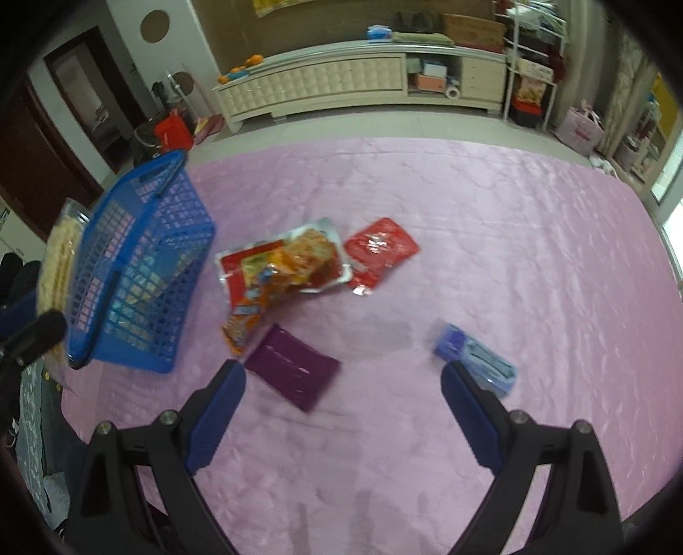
When the white cabinet seen at (342, 81) and the basket seen at (141, 273) are compared by camera distance, the farther is the white cabinet.
The pink tablecloth seen at (491, 235) and the basket seen at (141, 273) are 37 centimeters apart.
For the pink tablecloth seen at (491, 235) versus the purple packet seen at (295, 376), closer to the camera is the purple packet.
For the blue packet seen at (474, 357) versus the orange-red snack bag seen at (286, 269), the deeper object is the orange-red snack bag.
The distance between the lens and the red packet seen at (378, 252) is 26 centimeters.
The picture puts point (259, 179) at a depth of 37 centimeters.
